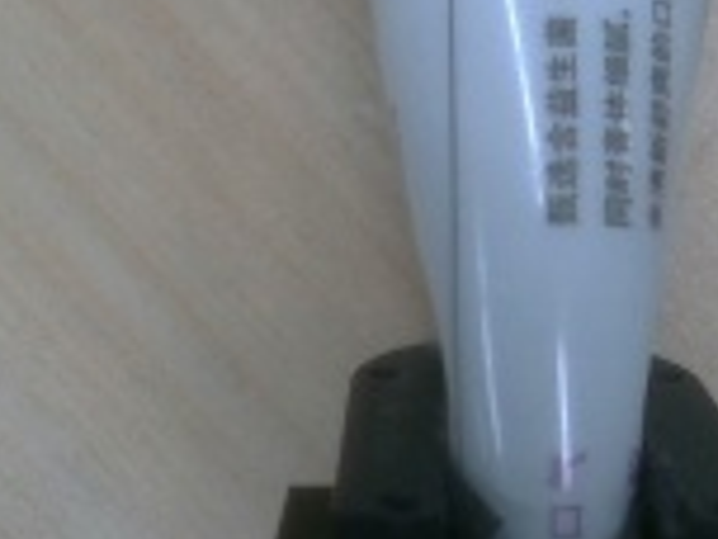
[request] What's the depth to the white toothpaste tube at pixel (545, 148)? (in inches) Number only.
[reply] 2.8
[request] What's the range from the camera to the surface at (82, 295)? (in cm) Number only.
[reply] 12.0
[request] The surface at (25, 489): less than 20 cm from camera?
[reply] yep
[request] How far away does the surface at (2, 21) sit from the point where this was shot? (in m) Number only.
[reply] 0.119
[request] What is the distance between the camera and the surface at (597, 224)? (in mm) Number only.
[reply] 71
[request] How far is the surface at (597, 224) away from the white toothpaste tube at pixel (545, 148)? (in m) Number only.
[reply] 0.006
